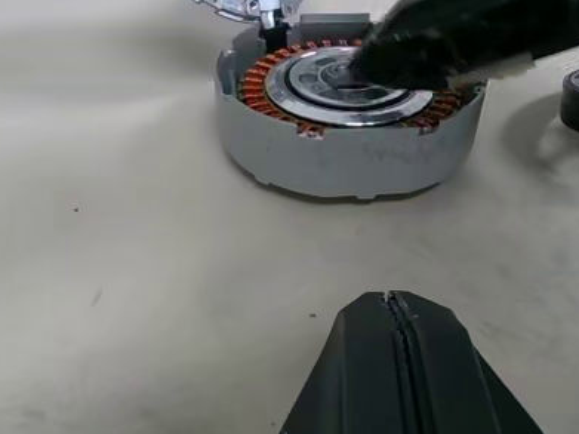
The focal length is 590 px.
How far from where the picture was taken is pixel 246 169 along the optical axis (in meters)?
0.205

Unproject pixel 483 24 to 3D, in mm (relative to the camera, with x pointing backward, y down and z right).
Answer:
(-161, -53, 54)

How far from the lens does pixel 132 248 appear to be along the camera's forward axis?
0.174m

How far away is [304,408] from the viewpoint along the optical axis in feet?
0.233

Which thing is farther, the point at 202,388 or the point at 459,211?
the point at 459,211

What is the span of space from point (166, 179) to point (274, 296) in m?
0.066

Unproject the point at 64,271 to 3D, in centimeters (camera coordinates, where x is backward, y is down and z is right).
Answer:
(-16.6, 1.5, -6.2)

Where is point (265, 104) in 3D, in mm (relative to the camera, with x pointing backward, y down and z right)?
(-196, -37, -7)

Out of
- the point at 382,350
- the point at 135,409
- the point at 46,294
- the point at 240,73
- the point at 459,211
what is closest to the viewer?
the point at 382,350

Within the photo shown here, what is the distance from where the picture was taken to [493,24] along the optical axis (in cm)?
16.0

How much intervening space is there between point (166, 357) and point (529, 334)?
0.092 meters

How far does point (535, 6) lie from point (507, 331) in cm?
8.6

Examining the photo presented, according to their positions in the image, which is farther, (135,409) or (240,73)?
(240,73)

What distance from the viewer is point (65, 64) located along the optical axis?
0.268m

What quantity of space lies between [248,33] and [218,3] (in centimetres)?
1.5

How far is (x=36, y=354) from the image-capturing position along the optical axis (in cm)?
14.4

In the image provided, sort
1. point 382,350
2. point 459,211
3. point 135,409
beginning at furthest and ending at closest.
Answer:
point 459,211, point 135,409, point 382,350

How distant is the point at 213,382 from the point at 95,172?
9.9cm

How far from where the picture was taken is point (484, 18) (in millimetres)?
160

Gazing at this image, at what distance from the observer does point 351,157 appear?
0.571 feet

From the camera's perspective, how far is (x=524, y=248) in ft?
0.559

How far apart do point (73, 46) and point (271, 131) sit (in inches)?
5.88

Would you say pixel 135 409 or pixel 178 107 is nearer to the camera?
pixel 135 409
